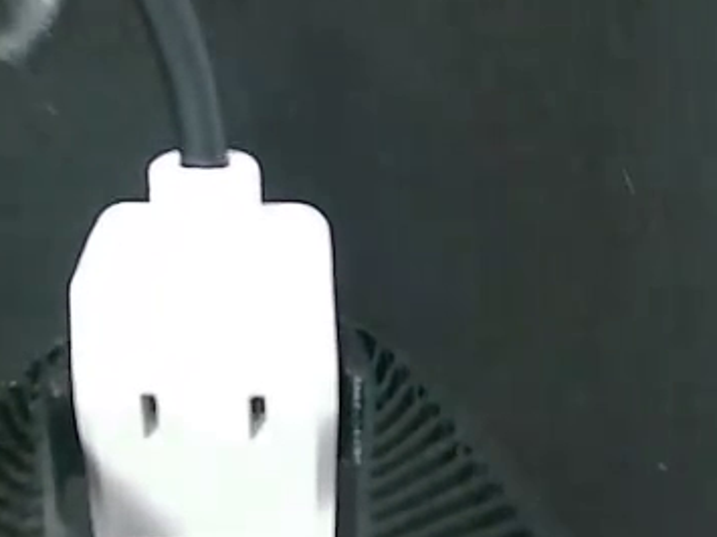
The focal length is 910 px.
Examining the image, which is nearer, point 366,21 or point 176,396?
point 176,396

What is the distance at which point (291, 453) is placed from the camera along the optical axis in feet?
0.37

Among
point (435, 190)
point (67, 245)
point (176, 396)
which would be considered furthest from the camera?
point (435, 190)

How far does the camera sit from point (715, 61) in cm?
17.8

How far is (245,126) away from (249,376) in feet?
0.17

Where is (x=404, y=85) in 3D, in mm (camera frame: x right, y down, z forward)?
(8, -31, 157)

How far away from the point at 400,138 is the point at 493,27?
26 mm

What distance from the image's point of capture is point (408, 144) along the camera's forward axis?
0.16 m

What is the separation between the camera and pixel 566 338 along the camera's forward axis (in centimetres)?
16.8

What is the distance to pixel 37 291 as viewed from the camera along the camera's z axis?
0.449 ft

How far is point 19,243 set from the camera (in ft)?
0.45

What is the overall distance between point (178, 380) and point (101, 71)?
5.6 cm

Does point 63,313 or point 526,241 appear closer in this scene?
point 63,313

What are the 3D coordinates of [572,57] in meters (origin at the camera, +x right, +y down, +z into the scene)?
(0.038, -0.038, 0.168)

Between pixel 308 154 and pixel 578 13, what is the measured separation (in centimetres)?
5.7

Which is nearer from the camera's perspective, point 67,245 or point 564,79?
point 67,245

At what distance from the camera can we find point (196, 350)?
0.11 metres

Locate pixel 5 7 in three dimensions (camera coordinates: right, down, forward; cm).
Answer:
(-5.4, -4.0, 13.5)

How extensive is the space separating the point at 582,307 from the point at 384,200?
0.137ft

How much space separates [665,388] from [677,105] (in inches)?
2.04

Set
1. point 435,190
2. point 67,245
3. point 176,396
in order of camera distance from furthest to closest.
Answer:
point 435,190
point 67,245
point 176,396

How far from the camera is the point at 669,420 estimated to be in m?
0.17

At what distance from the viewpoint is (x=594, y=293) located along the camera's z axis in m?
0.17
